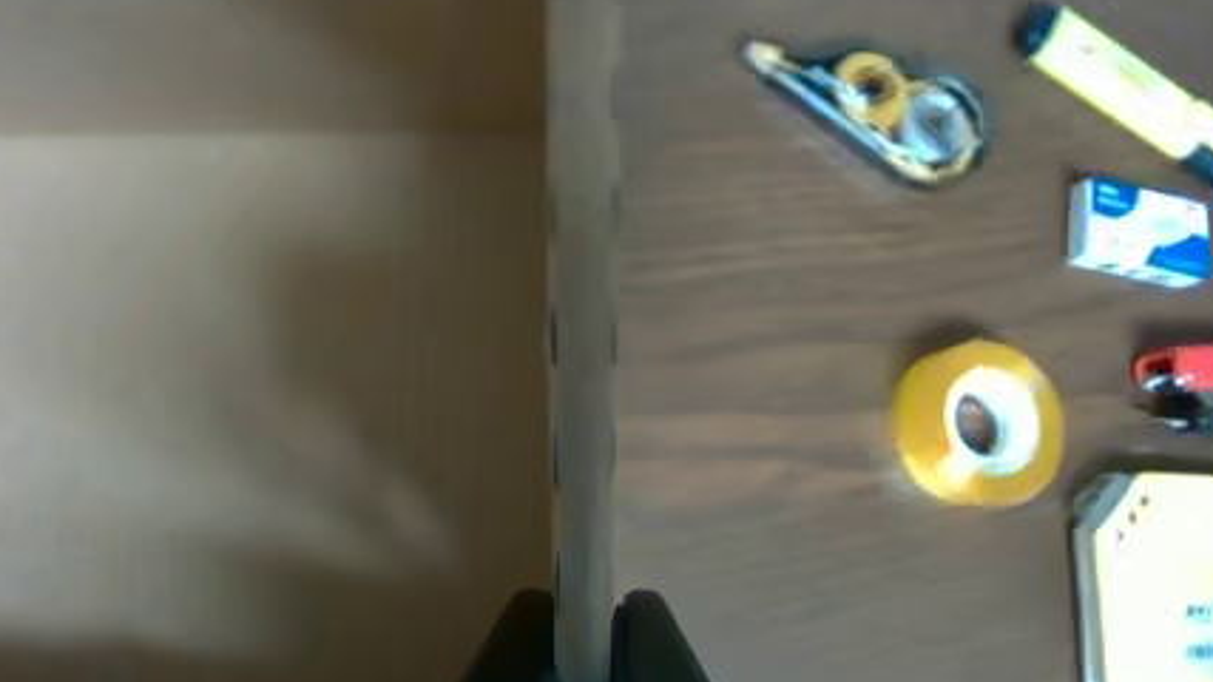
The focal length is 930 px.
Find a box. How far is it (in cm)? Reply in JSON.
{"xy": [1137, 228], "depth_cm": 34.5}
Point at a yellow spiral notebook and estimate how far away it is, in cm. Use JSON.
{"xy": [1177, 555], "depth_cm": 31.9}
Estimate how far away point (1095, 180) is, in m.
0.348
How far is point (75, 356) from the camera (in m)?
0.172
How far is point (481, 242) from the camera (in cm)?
17.2
